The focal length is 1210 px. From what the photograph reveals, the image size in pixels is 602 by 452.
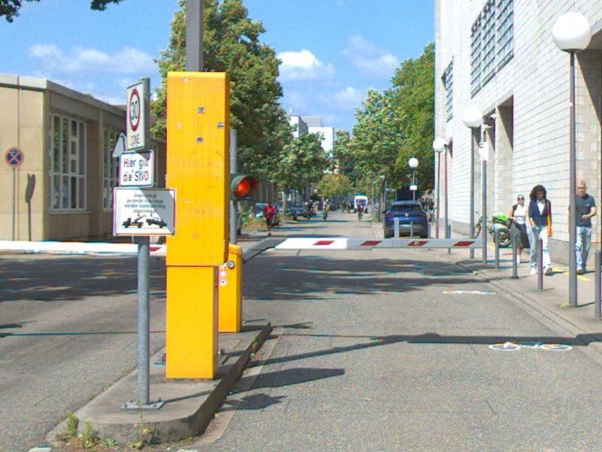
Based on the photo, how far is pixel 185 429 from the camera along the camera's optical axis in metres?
7.67

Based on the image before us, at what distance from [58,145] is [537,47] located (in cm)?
1739

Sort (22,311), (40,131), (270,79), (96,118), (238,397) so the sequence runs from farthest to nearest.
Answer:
(270,79), (96,118), (40,131), (22,311), (238,397)

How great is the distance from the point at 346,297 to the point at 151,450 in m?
11.3

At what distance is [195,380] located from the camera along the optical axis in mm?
9415

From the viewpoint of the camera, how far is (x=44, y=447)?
24.9 ft

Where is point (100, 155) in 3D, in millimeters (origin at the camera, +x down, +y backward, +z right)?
(-2501, -46021, -7348)

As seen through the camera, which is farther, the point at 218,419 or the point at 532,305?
the point at 532,305

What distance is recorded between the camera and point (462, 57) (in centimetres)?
5857

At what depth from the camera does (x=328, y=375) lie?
34.7 ft

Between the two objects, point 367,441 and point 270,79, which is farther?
point 270,79

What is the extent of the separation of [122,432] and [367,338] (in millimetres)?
6242

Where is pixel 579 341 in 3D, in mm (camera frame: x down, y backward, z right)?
(1220, -13188, 3076)

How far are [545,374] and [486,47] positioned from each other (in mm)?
39110

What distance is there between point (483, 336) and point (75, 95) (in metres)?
30.0

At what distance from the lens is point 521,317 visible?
15.9 m

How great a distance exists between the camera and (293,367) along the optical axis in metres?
11.1

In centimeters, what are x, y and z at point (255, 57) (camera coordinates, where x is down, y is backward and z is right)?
(-688, -5261, -192)

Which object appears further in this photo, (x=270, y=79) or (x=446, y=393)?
(x=270, y=79)

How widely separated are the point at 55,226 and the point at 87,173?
5.55m

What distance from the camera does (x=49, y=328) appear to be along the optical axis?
48.0ft

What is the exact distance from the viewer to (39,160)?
38350 mm

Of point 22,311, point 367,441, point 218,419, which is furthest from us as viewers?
point 22,311
